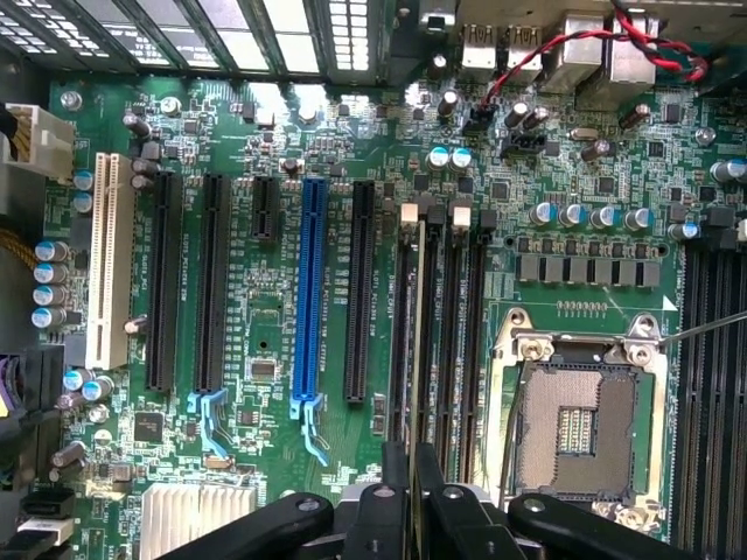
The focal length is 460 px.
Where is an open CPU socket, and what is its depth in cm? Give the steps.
Location: (584, 426)
Edge pixels: (488, 416), (664, 423)
Apparent size = √((664 - 488)² + (423 - 416)²) = 176 px
True size ≈ 7.7 cm
Depth = focal length · true size / apparent size = 460 · 7.7 / 176 = 20.1 cm
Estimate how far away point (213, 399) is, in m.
0.185
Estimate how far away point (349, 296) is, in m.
0.194
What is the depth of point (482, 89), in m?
0.195
